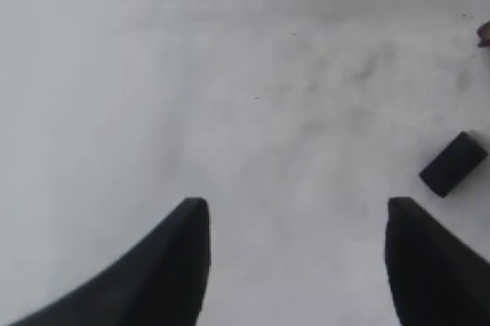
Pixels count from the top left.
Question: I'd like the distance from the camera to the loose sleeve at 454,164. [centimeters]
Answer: 23.8 cm

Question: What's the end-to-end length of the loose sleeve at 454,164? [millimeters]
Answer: 34 mm

